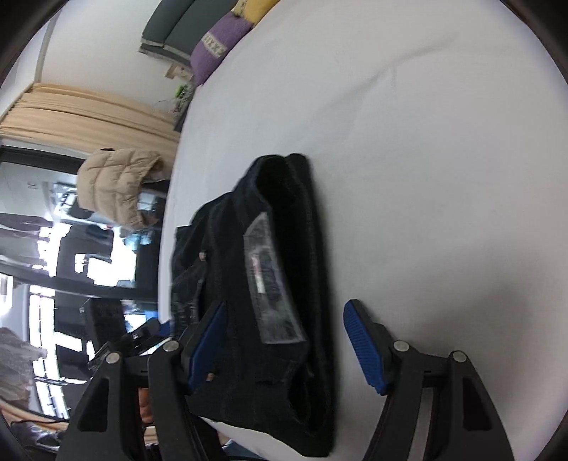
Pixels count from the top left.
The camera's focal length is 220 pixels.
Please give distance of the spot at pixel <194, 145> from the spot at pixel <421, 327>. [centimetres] 59.3
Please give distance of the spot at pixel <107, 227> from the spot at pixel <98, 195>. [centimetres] 122.2
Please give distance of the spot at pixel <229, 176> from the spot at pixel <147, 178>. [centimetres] 128.4
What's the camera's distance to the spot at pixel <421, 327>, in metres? 0.085
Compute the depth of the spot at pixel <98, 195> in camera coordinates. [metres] 0.936
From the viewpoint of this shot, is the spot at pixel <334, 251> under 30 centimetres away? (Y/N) Y
